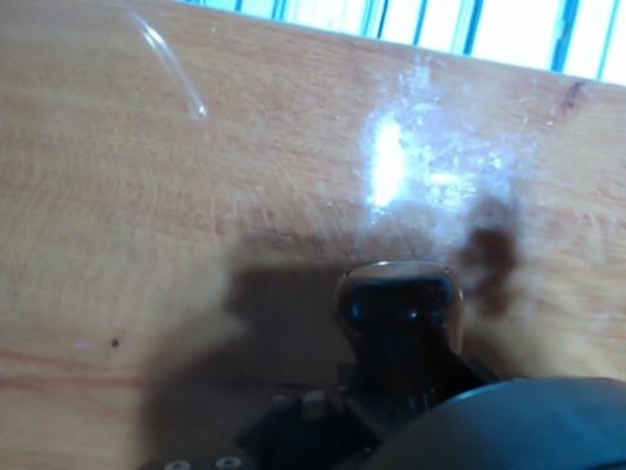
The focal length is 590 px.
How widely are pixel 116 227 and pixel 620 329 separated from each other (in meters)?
0.256

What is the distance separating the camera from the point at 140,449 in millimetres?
305

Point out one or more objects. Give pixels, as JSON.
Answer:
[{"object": "dark reddish-brown knob", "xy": [395, 307]}]

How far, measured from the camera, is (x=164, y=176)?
0.299 m

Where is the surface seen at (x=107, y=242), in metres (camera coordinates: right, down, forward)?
(-0.105, 0.004, 0.302)

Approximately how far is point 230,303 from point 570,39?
21.2 centimetres

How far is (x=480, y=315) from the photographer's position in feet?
0.968

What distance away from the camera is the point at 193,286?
0.301 meters

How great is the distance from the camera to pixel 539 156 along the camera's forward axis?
11.42 inches

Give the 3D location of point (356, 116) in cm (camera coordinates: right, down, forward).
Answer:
(2.2, -5.9, 29.4)

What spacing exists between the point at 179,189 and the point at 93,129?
0.175 feet

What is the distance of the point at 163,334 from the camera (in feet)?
0.993

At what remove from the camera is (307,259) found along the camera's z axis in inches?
11.73

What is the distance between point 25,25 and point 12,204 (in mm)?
91

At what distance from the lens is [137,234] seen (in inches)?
11.86
